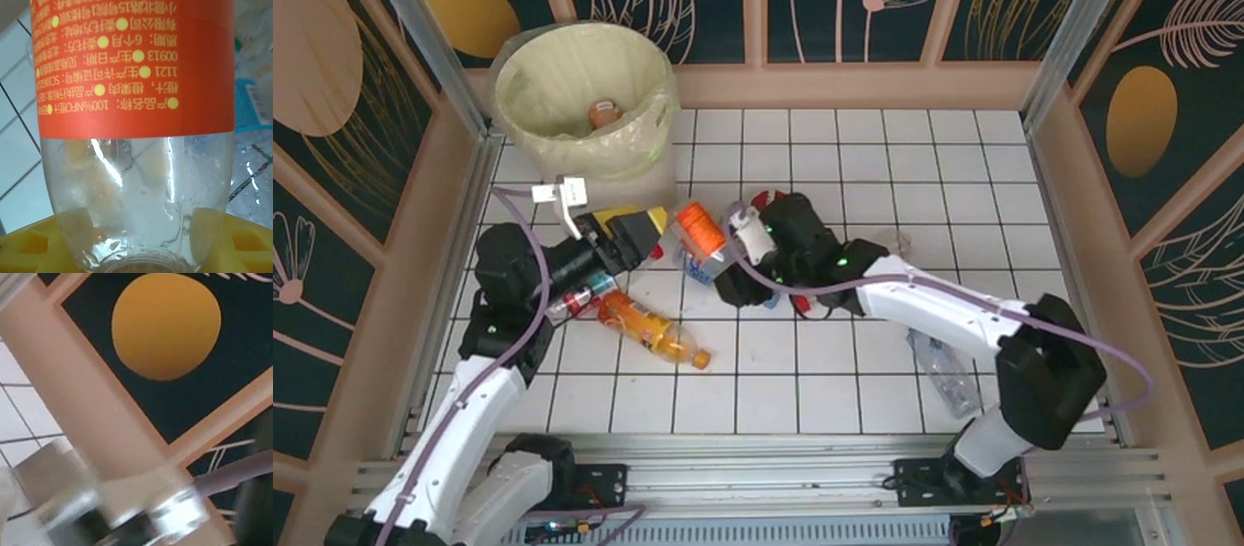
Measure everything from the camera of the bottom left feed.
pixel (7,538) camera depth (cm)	59
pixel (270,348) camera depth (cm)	82
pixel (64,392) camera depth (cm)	93
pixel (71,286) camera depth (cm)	93
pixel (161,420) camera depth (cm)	88
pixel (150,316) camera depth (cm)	88
